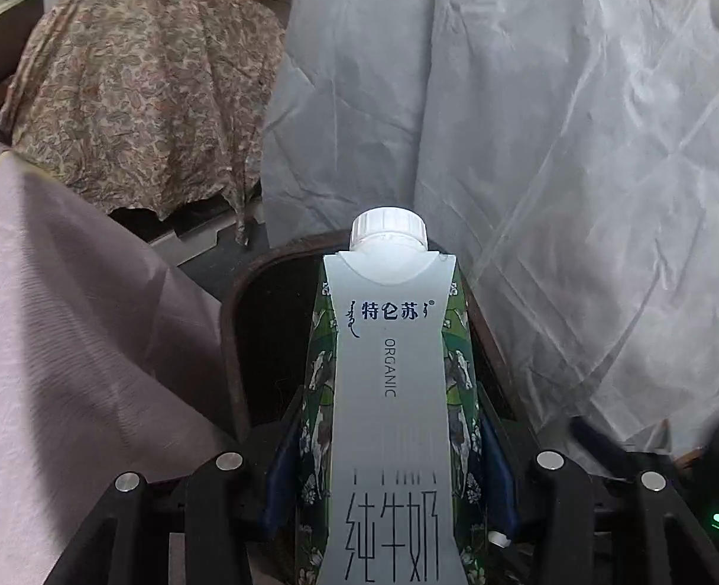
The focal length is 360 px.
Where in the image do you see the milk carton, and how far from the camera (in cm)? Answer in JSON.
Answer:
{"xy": [389, 434], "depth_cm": 8.3}

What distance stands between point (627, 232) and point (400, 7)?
312 millimetres

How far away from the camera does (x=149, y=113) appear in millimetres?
537

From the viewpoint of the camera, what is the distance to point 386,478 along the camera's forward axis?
0.077 metres

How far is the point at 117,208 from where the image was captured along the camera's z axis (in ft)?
2.165

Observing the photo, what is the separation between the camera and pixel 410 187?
0.426 m

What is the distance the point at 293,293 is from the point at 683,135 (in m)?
0.362

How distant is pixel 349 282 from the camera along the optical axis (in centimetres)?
10.9

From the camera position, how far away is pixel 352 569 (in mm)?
67

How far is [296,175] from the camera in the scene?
1.975 feet

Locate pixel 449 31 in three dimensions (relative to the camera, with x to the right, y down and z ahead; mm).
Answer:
(76, -239, 261)

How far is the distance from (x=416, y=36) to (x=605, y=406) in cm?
40.0

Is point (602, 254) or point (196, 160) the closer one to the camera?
point (602, 254)

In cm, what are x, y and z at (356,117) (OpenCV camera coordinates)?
(-0.7, -22.2, 42.5)

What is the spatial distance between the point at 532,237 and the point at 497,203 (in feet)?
0.148

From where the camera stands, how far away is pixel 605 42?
0.533 ft

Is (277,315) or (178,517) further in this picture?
(277,315)

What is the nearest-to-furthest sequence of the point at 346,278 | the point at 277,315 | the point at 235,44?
the point at 346,278, the point at 277,315, the point at 235,44
